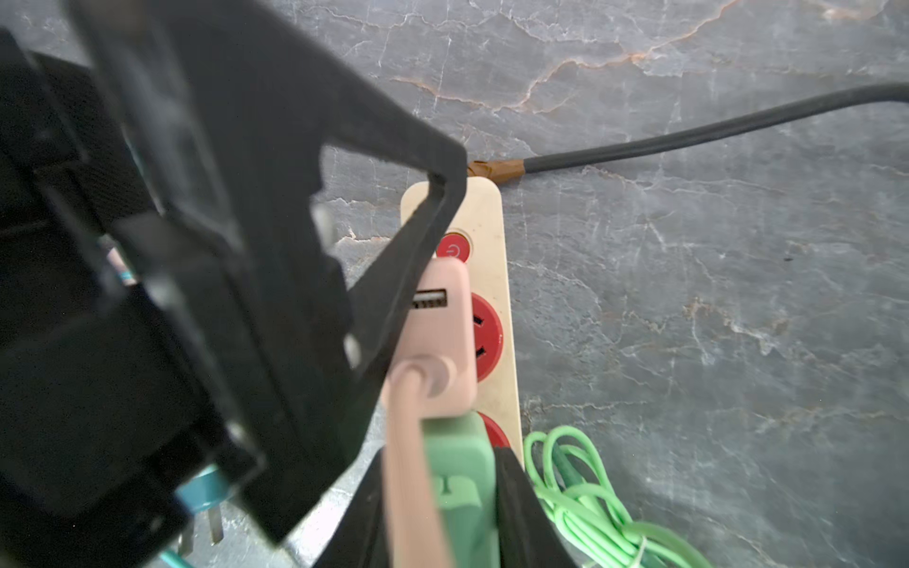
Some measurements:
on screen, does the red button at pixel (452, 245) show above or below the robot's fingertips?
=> In the picture, the red button at pixel (452, 245) is above the robot's fingertips.
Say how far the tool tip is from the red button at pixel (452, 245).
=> I'd put it at 0.078 m.
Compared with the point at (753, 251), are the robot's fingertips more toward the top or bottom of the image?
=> The robot's fingertips are nearer the bottom of the image than the point at (753, 251).
